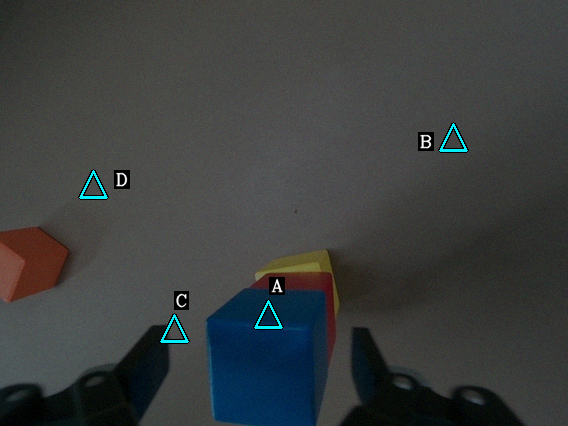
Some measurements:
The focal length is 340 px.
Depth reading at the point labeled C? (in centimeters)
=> 33.1
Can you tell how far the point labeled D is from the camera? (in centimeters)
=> 33.9
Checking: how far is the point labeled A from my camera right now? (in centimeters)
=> 15.8
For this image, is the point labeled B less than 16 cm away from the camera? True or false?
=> false
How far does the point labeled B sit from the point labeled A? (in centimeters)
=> 19.4
